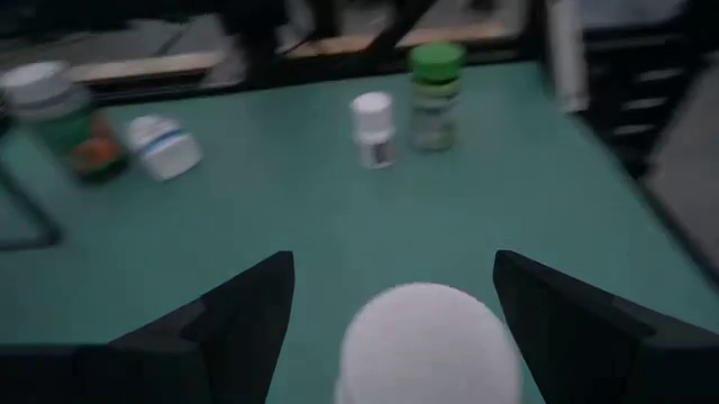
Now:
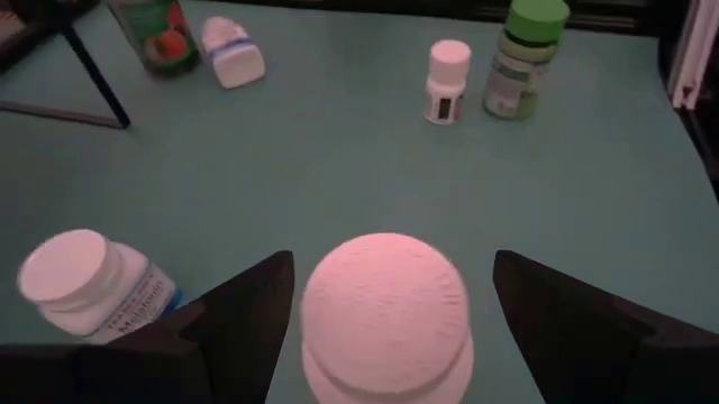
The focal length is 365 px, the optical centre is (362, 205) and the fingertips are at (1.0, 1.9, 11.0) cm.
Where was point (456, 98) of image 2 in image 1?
[389, 142]
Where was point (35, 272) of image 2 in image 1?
out of view
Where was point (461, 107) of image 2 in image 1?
[395, 148]
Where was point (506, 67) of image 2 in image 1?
[423, 107]
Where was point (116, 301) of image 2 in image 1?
out of view
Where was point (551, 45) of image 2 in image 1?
[455, 81]
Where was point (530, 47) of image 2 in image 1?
[439, 85]
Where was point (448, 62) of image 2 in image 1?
[373, 113]
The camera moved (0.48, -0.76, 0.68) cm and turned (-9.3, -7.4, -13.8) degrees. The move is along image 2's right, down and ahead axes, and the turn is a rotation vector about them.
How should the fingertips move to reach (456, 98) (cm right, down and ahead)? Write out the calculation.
Match in image 1: (389, 142)
Lens distortion: small
Corrected for the turn = (389, 142) rotated by (9.3, 7.4, 13.8) degrees = (462, 92)
Shift in x = 462 - 456 = 6 px, too small to triangulate
Depth ≈ 31.9 cm
Right of the camera ≈ 8.3 cm
Down from the camera ≈ -9.5 cm
From the fingertips = (right, down, depth) - fingertips = (8.3, -9.5, 31.9) - (1.0, 1.9, 11.0) = (7.3, -11.4, 20.9) cm
Is that point where the fingertips would close? no
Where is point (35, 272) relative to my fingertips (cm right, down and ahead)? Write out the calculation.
Match in image 1: out of view, so can't triangulate
Depth ≈ 17.0 cm
Right of the camera ≈ -15.5 cm
Down from the camera ≈ 3.1 cm
From the fingertips = (right, down, depth) - fingertips = (-15.5, 3.1, 17.0) - (1.0, 1.9, 11.0) = (-16.5, 1.2, 6.0) cm
Is that point where the fingertips would close? no
